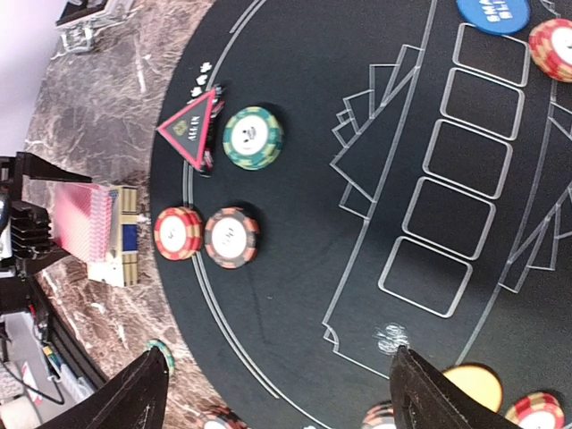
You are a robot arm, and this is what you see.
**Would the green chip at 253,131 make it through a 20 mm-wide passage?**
no

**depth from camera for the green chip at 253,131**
193 mm

